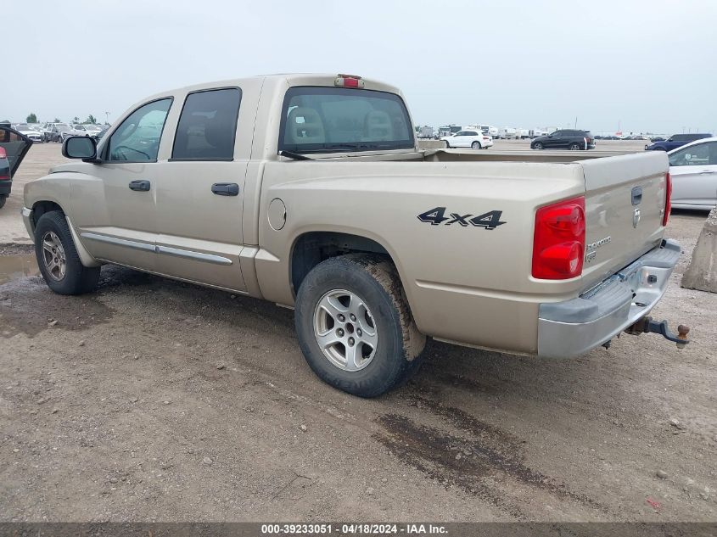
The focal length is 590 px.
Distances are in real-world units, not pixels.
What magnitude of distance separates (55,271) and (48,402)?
2535 millimetres

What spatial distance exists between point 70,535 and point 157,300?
327 centimetres

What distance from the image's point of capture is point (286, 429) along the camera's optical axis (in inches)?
130

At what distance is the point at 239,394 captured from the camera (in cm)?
371

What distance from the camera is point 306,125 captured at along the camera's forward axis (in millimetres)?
4156

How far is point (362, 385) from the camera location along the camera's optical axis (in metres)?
3.53

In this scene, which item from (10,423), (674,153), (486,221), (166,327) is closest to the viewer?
(486,221)

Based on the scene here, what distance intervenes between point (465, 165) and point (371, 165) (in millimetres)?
581

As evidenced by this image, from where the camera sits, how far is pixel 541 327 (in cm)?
279

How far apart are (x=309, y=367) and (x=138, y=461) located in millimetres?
1385

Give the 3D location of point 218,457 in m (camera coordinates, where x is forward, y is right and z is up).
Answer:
(3.03, -0.72, -0.97)

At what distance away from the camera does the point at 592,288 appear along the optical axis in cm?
304

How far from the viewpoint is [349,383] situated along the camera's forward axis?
11.8 feet

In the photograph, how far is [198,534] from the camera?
8.16 ft

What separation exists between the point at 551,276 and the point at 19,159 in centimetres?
1075

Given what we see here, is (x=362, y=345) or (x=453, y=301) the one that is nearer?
(x=453, y=301)

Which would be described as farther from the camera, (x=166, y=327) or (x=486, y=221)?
(x=166, y=327)

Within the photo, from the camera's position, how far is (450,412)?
351 cm

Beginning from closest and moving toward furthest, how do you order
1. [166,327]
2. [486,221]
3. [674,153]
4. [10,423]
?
[486,221] → [10,423] → [166,327] → [674,153]

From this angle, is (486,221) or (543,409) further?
(543,409)

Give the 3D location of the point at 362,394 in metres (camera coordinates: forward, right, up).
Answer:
(3.57, 0.03, -0.76)

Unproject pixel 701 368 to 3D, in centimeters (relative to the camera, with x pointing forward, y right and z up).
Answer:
(414, 240, -70)

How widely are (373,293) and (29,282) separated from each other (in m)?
4.54
